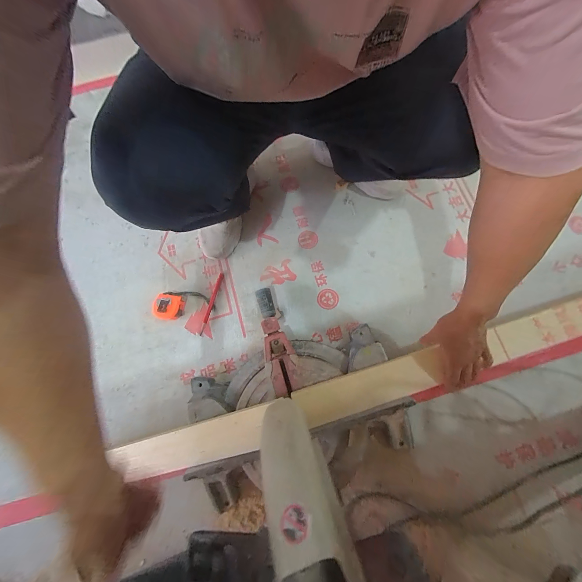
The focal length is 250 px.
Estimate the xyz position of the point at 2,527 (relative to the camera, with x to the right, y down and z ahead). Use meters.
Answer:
(-0.614, 0.503, 0.525)

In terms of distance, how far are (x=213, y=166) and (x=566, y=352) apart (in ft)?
2.692

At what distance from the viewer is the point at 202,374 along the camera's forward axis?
0.594 m

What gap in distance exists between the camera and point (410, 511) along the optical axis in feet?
1.700

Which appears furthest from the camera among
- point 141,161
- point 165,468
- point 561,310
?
point 561,310

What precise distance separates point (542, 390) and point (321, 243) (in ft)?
2.005

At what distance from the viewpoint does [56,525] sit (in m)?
0.545

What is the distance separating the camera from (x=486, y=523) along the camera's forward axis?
1.673 feet

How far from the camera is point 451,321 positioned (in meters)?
0.424

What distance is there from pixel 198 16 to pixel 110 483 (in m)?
0.424

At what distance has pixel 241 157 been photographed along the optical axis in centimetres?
34.9

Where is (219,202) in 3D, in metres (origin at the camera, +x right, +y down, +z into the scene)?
(-0.097, -0.120, 0.335)

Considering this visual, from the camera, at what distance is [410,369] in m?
0.492

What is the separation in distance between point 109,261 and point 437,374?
81.5 centimetres

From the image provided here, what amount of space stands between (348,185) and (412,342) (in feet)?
1.462

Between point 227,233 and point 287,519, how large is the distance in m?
0.567

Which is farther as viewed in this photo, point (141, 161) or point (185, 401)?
point (185, 401)

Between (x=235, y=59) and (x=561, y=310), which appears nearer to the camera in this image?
(x=235, y=59)

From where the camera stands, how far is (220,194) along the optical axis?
33.4 centimetres

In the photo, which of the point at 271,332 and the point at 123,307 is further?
the point at 123,307

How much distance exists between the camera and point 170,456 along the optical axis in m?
0.466

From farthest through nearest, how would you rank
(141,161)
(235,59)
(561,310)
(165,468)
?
1. (561,310)
2. (165,468)
3. (141,161)
4. (235,59)

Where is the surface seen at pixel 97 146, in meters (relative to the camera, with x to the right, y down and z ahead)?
(-0.205, -0.153, 0.261)
